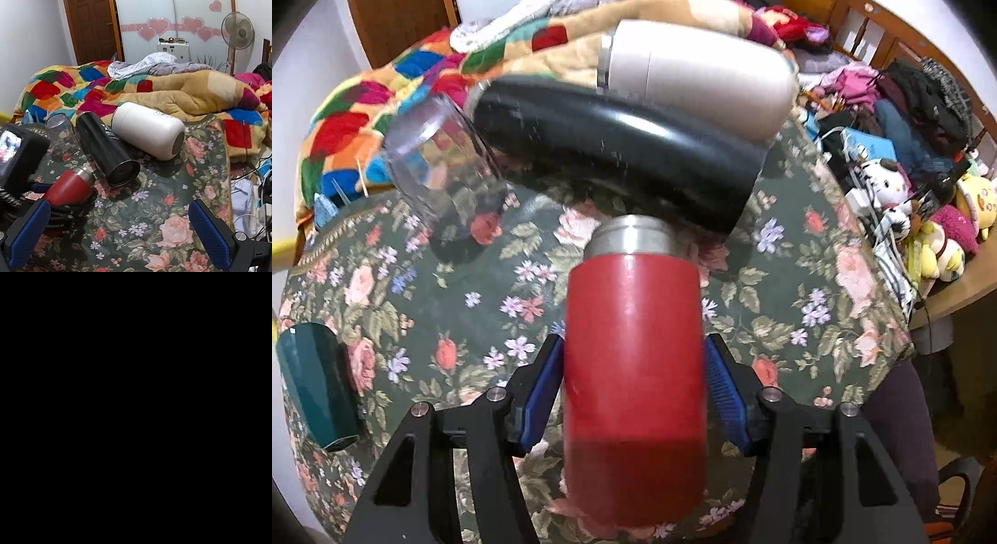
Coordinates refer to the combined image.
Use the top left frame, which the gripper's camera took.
Check whether the width of the white flask seen at (148, 131) is under 3 cm. Answer: no
Work out how long the white flask seen at (148, 131) is. [centimetres] Leave out the unit. Answer: 14.4
Depth of the white flask seen at (148, 131) from the viewer in centimetres? Leave out the unit. Answer: 28.0
